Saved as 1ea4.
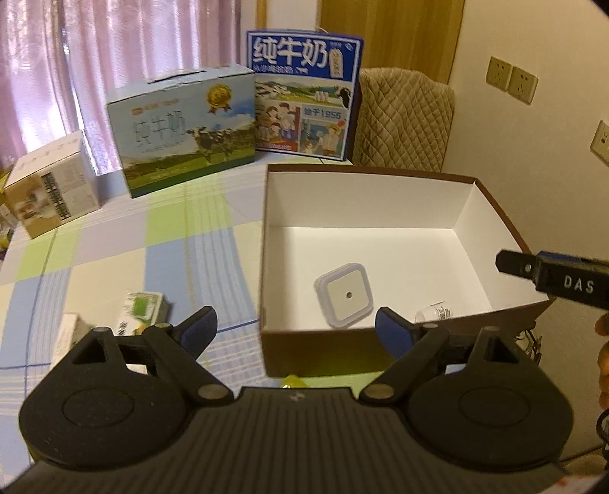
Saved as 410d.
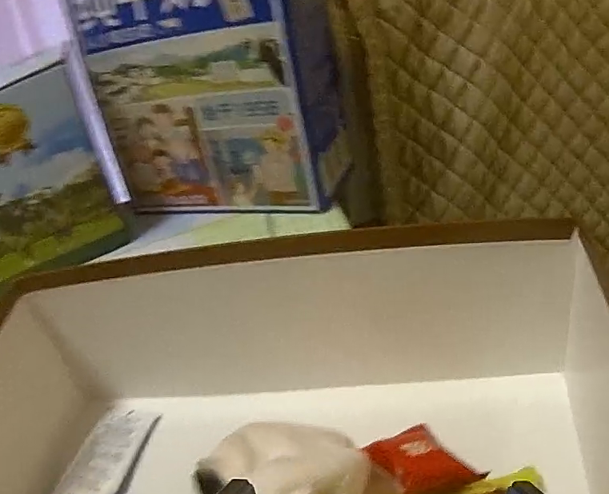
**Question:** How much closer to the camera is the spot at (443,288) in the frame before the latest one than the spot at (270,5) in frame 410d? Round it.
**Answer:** 3 in

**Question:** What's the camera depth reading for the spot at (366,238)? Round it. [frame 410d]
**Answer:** Around 12 in

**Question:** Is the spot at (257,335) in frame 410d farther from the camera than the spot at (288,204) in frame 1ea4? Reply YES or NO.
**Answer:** NO

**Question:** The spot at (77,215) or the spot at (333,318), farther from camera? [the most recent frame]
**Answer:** The spot at (77,215)

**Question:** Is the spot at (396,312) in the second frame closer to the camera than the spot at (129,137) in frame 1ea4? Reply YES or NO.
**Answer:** YES

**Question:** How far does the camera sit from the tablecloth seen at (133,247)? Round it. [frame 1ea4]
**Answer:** Around 16 in

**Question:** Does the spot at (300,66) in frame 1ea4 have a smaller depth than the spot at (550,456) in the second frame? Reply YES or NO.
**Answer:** NO

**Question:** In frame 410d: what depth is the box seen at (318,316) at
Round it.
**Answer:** Around 14 in

